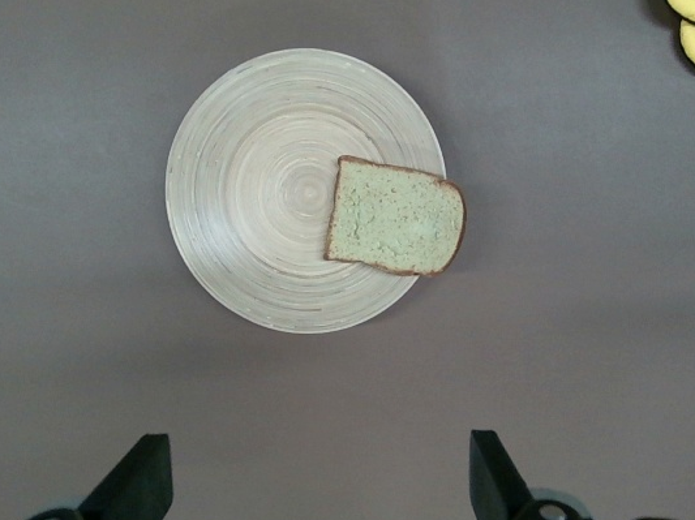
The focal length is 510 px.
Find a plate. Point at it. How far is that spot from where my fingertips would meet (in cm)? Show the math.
Where the fingertips would meet: at (323, 441), depth ≈ 16.4 cm
Plate: at (260, 144), depth ≈ 55.5 cm
Forward = object depth − fingertip depth = 55.5 − 16.4 = 39.1 cm
Right of the fingertips ≈ -9.4 cm
Down from the fingertips ≈ -17.9 cm
Distance = √(forward² + right² + down²) = √(39.1² + (-9.4)² + (-17.9)²) = 44.0 cm
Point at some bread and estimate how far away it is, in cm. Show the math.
Location: (398, 218)
Edge pixels: (334, 207), (463, 233)
Span in pixels = √((463 − 334)² + (233 − 207)²) = 132 px
Physical span ≈ 13.9 cm
Distance = focal length × physical span / span in pixels = 510 × 13.9 / 132 = 53.7 cm
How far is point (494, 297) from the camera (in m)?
0.581
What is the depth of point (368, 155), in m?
0.551
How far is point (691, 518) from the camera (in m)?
0.609
